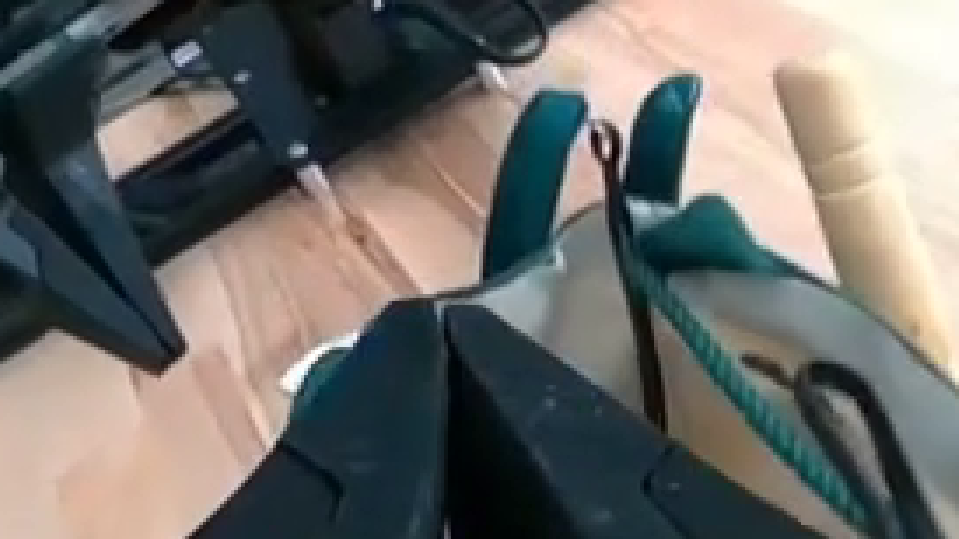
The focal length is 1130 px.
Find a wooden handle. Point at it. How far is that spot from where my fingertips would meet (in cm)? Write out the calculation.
Where the fingertips would meet: pixel (457, 340), depth ≈ 10.9 cm
Wooden handle: pixel (880, 264), depth ≈ 22.0 cm
Ahead = object depth - fingertip depth = 22.0 - 10.9 = 11.1 cm
Right of the fingertips ≈ 9.3 cm
Down from the fingertips ≈ 0.4 cm
Distance = sqrt(ahead^2 + right^2 + down^2) = sqrt(11.1^2 + 9.3^2 + 0.4^2) = 14.5 cm
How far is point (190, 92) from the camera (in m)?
0.728
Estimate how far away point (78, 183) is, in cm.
27.7
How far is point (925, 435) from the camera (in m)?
0.189
